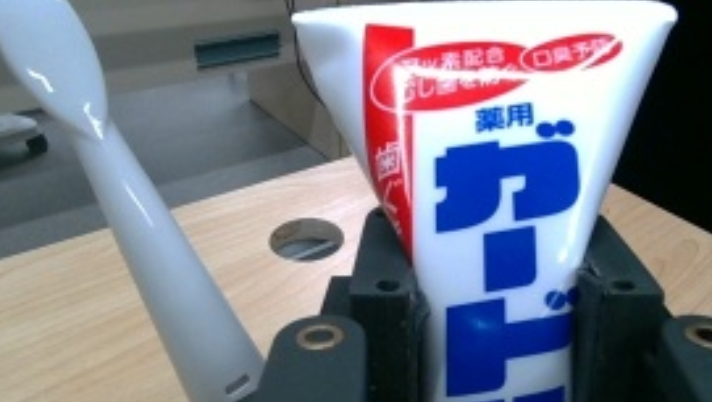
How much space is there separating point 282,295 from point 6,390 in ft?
0.456

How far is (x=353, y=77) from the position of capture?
0.278ft

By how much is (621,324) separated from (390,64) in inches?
1.90

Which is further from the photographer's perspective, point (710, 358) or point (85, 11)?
point (85, 11)

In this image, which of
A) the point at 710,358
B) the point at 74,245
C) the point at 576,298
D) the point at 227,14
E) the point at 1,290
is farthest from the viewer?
the point at 227,14

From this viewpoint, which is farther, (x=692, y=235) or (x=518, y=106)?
(x=692, y=235)

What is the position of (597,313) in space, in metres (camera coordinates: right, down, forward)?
(0.033, 0.015, 0.074)

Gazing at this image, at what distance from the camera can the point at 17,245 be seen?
141.3 cm

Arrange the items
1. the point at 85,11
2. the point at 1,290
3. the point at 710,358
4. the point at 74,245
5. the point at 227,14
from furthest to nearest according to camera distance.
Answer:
the point at 227,14
the point at 85,11
the point at 74,245
the point at 1,290
the point at 710,358

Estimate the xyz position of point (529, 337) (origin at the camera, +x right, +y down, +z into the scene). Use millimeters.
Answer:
(26, 20, 81)

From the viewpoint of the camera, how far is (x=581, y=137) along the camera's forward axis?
3.10 inches

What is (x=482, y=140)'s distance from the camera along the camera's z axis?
0.079 m

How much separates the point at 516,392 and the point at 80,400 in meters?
0.259

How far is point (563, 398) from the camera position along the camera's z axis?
3.25 inches

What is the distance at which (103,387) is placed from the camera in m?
0.288

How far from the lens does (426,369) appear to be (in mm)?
83

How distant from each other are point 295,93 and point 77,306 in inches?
60.12

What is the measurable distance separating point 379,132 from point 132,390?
0.252 metres

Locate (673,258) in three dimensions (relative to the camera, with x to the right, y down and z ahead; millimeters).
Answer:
(219, 40, 369)

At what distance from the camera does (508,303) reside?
81 millimetres

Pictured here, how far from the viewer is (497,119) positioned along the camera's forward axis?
0.258ft

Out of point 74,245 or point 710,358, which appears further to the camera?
point 74,245
